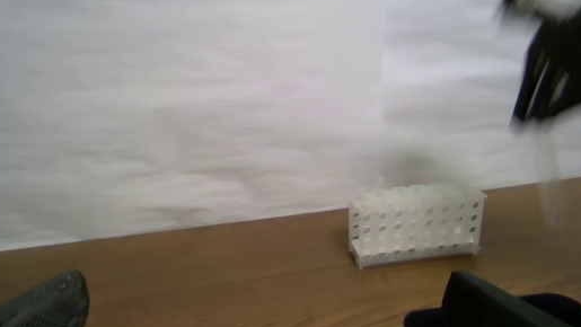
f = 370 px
What's your best estimate of how long the perforated white block is?
A. 12.6 centimeters
B. 19.0 centimeters
C. 28.5 centimeters
D. 42.7 centimeters
Answer:
B
How much is the width of the perforated white block?
A. 5.2 centimeters
B. 10.4 centimeters
Answer:
B
